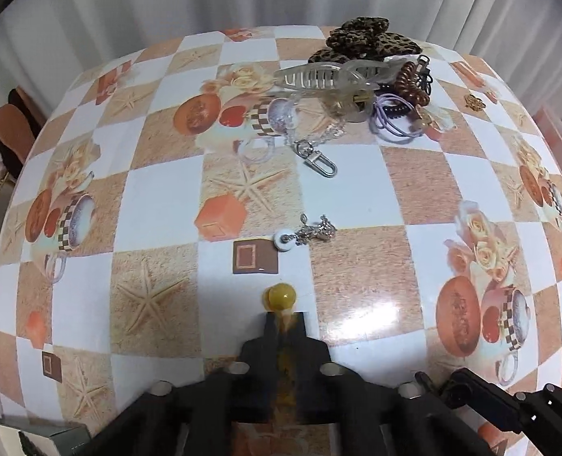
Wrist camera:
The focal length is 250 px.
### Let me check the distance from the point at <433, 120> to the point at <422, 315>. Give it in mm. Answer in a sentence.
Going straight from the point at <433, 120> to the point at <422, 315> covers 179 millimeters.

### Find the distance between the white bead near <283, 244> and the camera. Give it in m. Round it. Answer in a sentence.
From the viewpoint of this photo, the white bead near <283, 244> is 0.13 meters away.

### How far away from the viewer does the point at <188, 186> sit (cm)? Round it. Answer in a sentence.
The point at <188, 186> has a depth from the camera of 15 centimeters.

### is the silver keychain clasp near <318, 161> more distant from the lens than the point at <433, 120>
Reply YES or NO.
NO

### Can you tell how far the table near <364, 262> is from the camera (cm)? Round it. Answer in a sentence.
Seen from the camera, the table near <364, 262> lies at a depth of 13 centimeters.

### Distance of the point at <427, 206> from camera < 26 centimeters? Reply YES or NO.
YES

